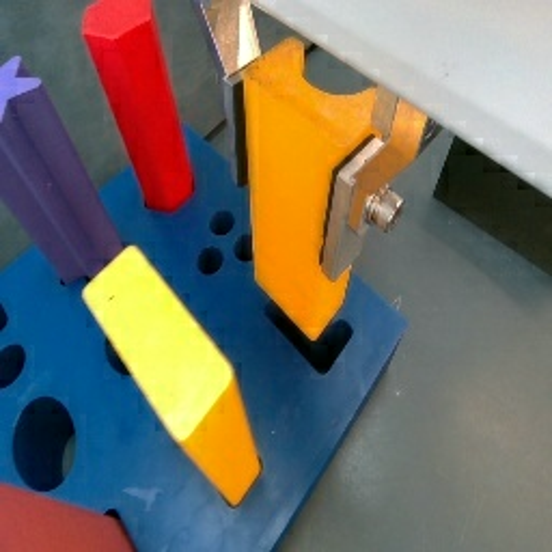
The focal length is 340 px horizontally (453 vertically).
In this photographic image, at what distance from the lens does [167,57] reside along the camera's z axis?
1.088ft

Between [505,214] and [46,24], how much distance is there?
400 mm

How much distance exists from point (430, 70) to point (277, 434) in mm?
155

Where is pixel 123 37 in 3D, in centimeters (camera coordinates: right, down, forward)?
(-7.7, -9.5, 17.6)

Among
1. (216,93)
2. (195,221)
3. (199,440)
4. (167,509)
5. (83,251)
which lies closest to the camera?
(199,440)

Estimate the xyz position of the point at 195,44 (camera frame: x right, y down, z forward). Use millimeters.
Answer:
(-77, -181, 346)

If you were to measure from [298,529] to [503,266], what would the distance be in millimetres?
229

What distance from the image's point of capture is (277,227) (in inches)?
6.08

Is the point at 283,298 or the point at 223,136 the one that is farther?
the point at 223,136

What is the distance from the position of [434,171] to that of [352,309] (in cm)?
18.6

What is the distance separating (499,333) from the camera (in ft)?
0.841

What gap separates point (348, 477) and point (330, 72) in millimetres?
345

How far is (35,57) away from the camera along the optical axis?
27.7 cm

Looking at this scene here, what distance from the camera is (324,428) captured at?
18.5 cm

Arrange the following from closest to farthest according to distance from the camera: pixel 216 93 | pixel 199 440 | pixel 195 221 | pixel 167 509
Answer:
1. pixel 199 440
2. pixel 167 509
3. pixel 195 221
4. pixel 216 93

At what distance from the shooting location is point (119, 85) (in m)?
0.190

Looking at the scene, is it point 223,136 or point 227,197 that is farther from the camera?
point 223,136

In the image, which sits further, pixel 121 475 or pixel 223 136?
pixel 223 136

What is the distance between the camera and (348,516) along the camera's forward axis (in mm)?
210

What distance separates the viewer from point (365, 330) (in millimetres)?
208

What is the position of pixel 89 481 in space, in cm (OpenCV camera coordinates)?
(-9.6, 8.2, 17.9)

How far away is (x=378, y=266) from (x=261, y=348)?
132mm

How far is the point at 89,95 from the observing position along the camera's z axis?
29.8 cm
